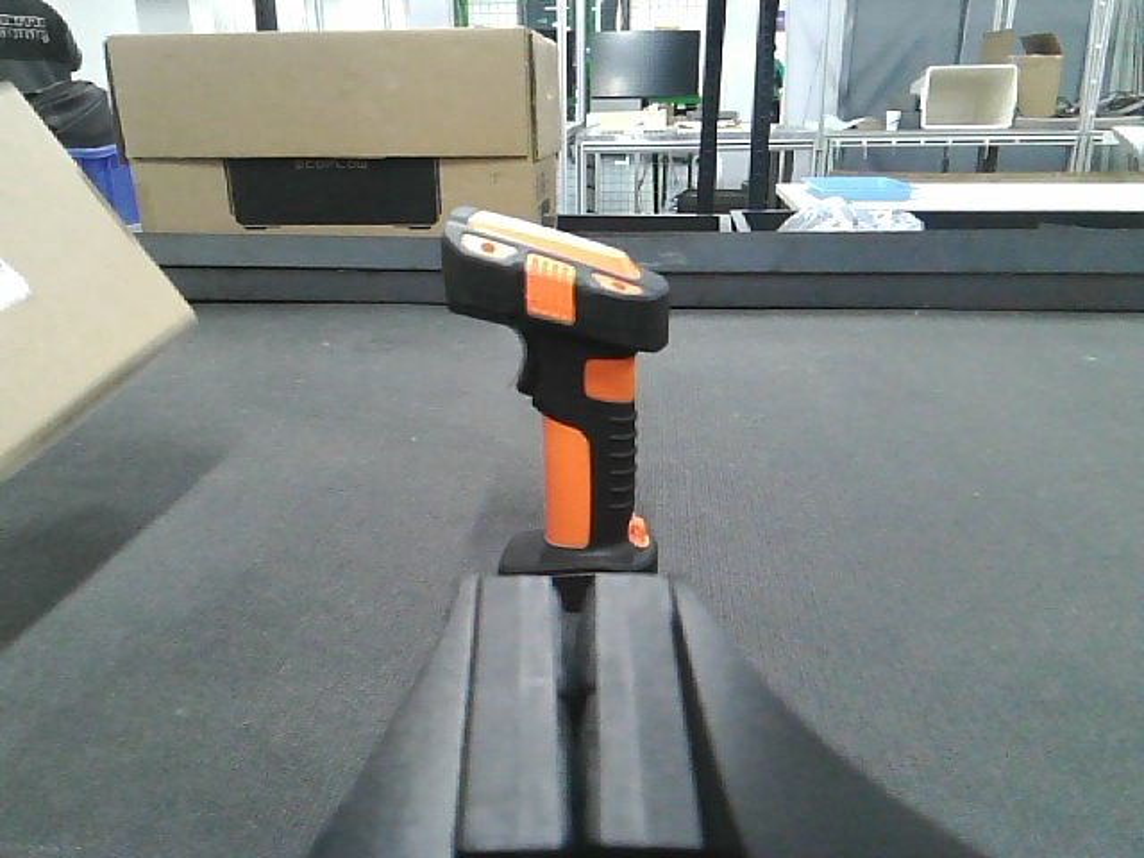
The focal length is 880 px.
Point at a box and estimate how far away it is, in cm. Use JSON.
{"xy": [288, 133], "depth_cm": 100.2}
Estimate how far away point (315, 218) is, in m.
1.040
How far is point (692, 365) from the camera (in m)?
0.785
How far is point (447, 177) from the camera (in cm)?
101.4
